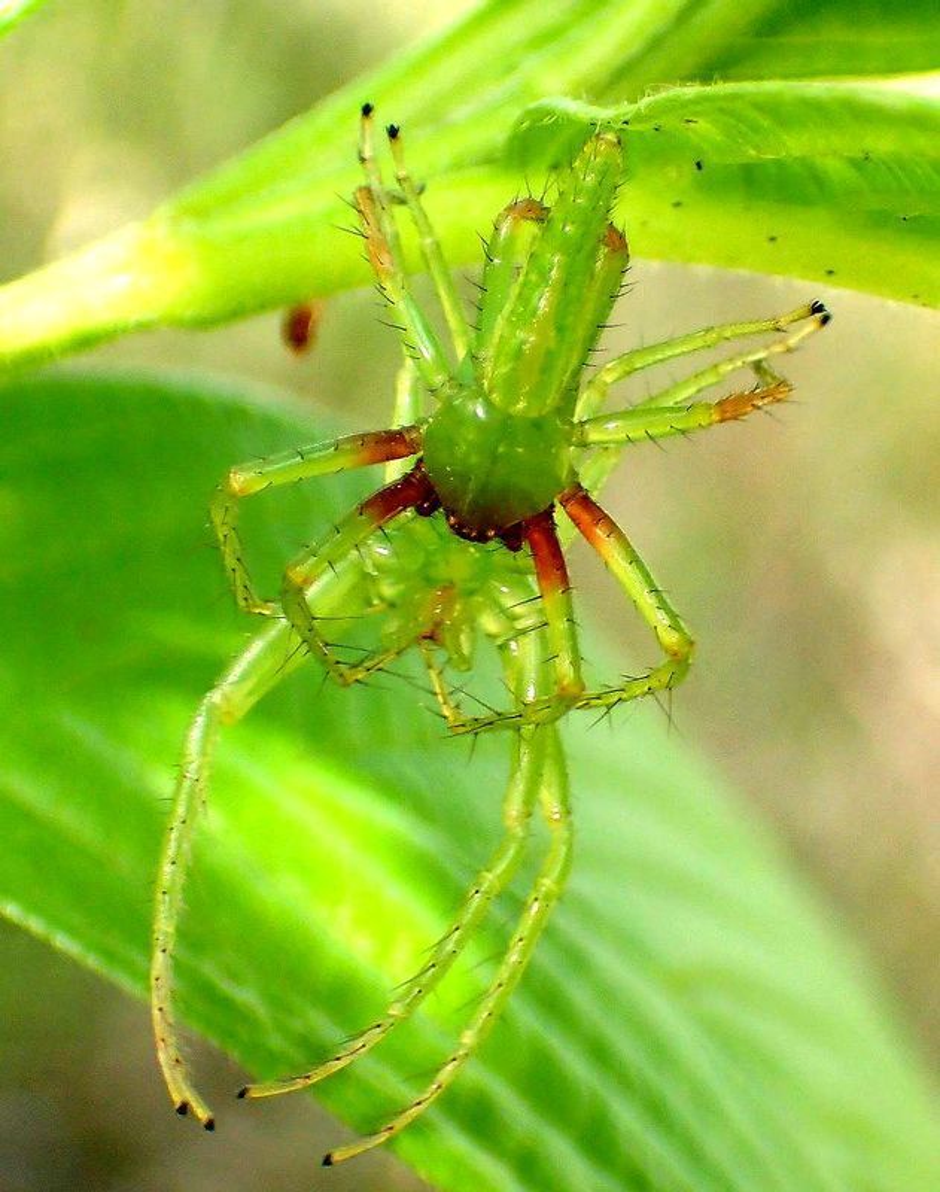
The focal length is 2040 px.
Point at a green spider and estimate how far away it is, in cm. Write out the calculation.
Pixel: (471, 544)
Edge pixels: (329, 1162), (605, 134)
Size in pixels = sqrt((605 - 329)^2 + (1162 - 134)^2) = 1064 px
Actual size: about 2.5 cm
Distance = focal length * actual size / size in pixels = 2040 * 2.5 / 1064 = 4.8 cm
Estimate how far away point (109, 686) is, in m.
0.05
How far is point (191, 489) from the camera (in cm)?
5.7
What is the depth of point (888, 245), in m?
0.04
